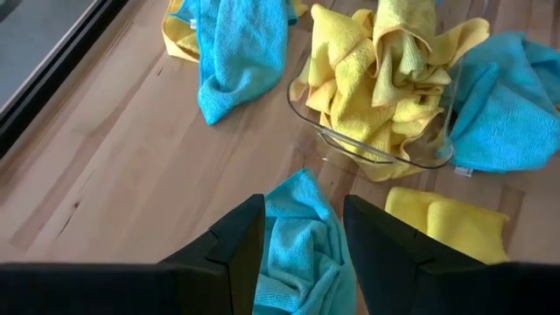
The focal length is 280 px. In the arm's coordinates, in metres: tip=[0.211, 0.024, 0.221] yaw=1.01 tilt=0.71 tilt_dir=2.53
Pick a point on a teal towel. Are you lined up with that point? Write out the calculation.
Teal towel: at (306, 284)
Where the gripper would land if lowered straight down: (284, 245)
Error right in the image ≈ 0.020 m
Error up in the image ≈ -0.037 m
Image right, in the arm's axes = (cos(yaw), sin(yaw)) = (cos(1.01), sin(1.01)) = (0.532, 0.847)
Image up, in the arm's axes = (-sin(yaw), cos(yaw)) = (-0.847, 0.532)
Move = error right · image right + error up · image up = 0.020 · (0.532, 0.847) + (-0.037) · (-0.847, 0.532) = (0.042, -0.003) m
Goal = tip + move = (0.211, 0.024) + (0.042, -0.003) = (0.253, 0.021) m
Length of the move = √(0.042² + (-0.003)²) = 0.042 m
Lined up (within 0.02 m)? 0.042 ≥ 0.02, so no
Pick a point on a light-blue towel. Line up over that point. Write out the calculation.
Light-blue towel: at (506, 128)
Where the gripper would land if lowered straight down: (284, 245)
Error right in the image ≈ 0.271 m
Error up in the image ≈ 0.137 m
Image right, in the arm's axes = (cos(yaw), sin(yaw)) = (cos(1.01), sin(1.01)) = (0.532, 0.847)
Image up, in the arm's axes = (-sin(yaw), cos(yaw)) = (-0.847, 0.532)
Move = error right · image right + error up · image up = 0.271 · (0.532, 0.847) + 0.137 · (-0.847, 0.532) = (0.028, 0.302) m
Goal = tip + move = (0.211, 0.024) + (0.028, 0.302) = (0.239, 0.326) m
Length of the move = √(0.028² + 0.302²) = 0.303 m
Lined up before moving (within 0.02 m)? 0.303 ≥ 0.02, so no
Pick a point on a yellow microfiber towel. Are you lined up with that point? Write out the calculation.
Yellow microfiber towel: at (458, 223)
Where the gripper would land if lowered straight down: (284, 245)
Error right in the image ≈ 0.198 m
Error up in the image ≈ 0.025 m
Image right, in the arm's axes = (cos(yaw), sin(yaw)) = (cos(1.01), sin(1.01)) = (0.532, 0.847)
Image up, in the arm's axes = (-sin(yaw), cos(yaw)) = (-0.847, 0.532)
Move = error right · image right + error up · image up = 0.198 · (0.532, 0.847) + 0.025 · (-0.847, 0.532) = (0.084, 0.181) m
Goal = tip + move = (0.211, 0.024) + (0.084, 0.181) = (0.295, 0.205) m
Length of the move = √(0.084² + 0.181²) = 0.200 m
Lined up (within 0.02 m)? 0.200 ≥ 0.02, so no
